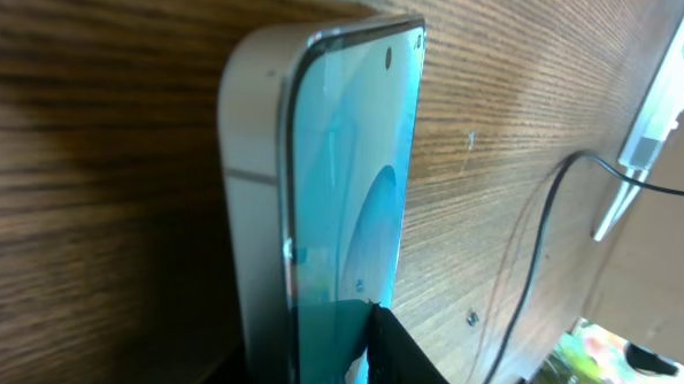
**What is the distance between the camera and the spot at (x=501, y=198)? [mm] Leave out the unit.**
185

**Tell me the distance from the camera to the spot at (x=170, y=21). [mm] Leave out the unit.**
56

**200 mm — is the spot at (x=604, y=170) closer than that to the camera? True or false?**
false

